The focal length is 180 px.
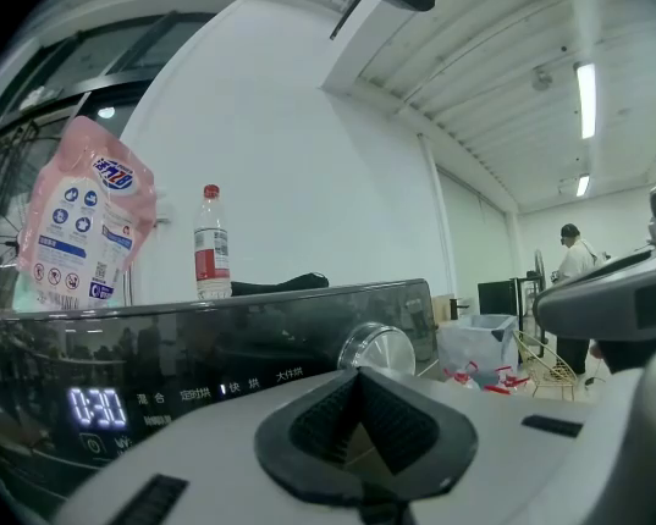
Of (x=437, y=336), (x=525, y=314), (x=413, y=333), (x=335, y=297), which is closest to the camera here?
(x=335, y=297)

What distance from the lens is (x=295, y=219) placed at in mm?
924

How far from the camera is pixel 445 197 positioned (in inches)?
73.32

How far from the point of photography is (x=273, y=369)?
91 mm

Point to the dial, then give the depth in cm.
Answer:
[380, 352], 12.2 cm

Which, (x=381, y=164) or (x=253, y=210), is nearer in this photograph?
(x=253, y=210)

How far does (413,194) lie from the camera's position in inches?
54.23

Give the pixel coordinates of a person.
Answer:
(571, 252)

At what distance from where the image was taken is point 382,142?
4.358 ft

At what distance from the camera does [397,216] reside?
124.1 cm

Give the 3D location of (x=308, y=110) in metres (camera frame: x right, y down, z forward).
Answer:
(-0.159, -1.020, 1.067)

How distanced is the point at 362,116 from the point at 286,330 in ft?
5.66

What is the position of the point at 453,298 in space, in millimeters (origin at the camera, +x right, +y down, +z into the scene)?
(972, 275, 1218)

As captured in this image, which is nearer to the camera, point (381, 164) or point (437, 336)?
point (437, 336)

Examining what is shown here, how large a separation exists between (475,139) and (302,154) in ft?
7.59

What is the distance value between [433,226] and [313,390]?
1.68 m

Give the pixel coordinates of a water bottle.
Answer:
(211, 247)

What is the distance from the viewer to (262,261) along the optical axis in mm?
830

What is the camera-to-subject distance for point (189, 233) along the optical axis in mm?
722

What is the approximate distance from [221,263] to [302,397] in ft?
1.02

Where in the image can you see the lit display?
(99, 407)
